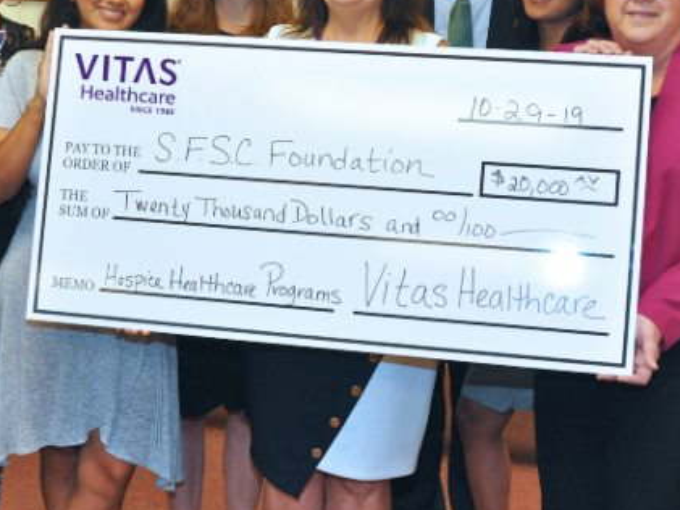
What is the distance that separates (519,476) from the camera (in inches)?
154

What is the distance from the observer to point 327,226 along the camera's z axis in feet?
6.92

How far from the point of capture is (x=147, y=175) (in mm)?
2151

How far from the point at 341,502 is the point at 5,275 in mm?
812

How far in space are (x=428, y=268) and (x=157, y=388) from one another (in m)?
0.64

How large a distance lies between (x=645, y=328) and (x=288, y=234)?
25.4 inches

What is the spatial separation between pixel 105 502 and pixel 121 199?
665 mm

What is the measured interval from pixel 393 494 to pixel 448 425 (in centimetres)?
152

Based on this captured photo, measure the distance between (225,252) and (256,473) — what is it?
2.70 feet

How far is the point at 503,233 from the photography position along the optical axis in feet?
6.77

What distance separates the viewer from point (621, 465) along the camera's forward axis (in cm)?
209

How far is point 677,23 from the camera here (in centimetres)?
204

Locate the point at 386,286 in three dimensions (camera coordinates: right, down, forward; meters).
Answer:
(0.08, 0.06, 2.09)

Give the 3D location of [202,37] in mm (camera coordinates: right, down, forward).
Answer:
(-254, -402, 2139)

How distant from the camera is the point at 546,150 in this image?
2043 millimetres

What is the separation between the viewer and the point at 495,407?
2839 millimetres

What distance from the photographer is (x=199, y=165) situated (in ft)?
7.01

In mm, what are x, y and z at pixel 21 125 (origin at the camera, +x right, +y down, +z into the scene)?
(-615, -251, 2221)
